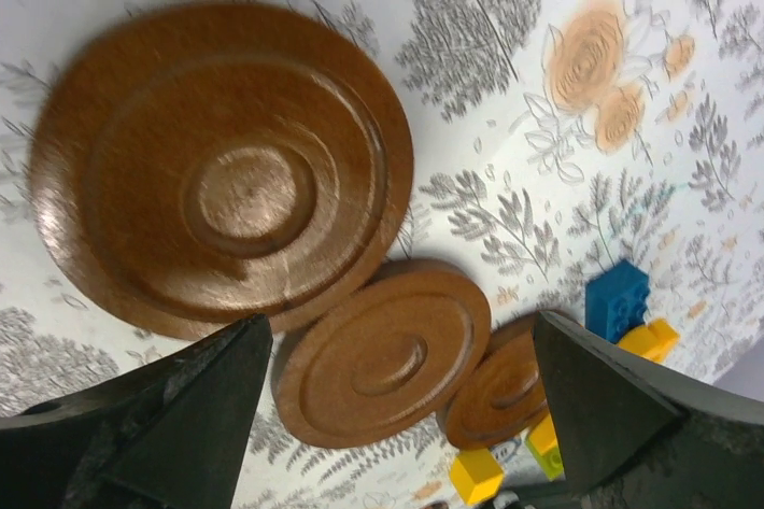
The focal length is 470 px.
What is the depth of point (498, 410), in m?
0.299
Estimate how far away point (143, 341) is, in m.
0.161
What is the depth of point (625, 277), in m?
0.275
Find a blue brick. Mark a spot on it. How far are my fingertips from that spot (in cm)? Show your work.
Where the fingertips would meet: at (401, 321), depth ≈ 14.9 cm
Blue brick: at (619, 290), depth ≈ 27.0 cm
Forward = object depth − fingertip depth = 27.0 − 14.9 = 12.1 cm
Right of the fingertips ≈ 12.7 cm
Down from the fingertips ≈ -0.3 cm
Distance = √(forward² + right² + down²) = √(12.1² + 12.7² + (-0.3)²) = 17.5 cm
